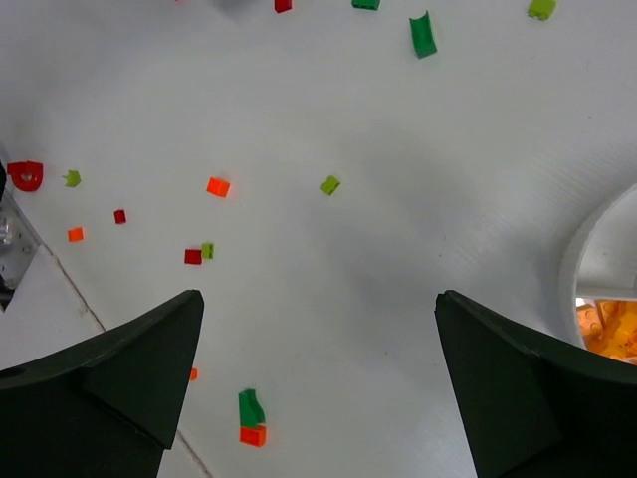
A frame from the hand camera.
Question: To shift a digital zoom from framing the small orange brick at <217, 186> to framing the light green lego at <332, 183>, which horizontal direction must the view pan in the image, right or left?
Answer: right

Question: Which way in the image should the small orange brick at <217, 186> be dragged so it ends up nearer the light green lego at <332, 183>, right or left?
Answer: right

